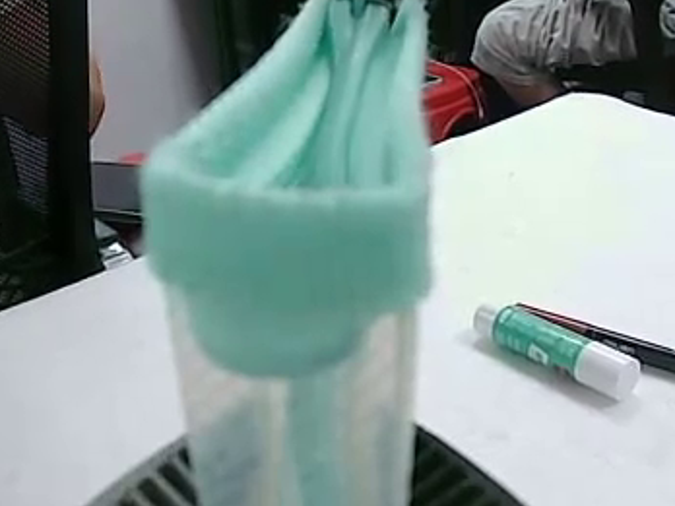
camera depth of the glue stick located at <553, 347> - 39.1 cm.
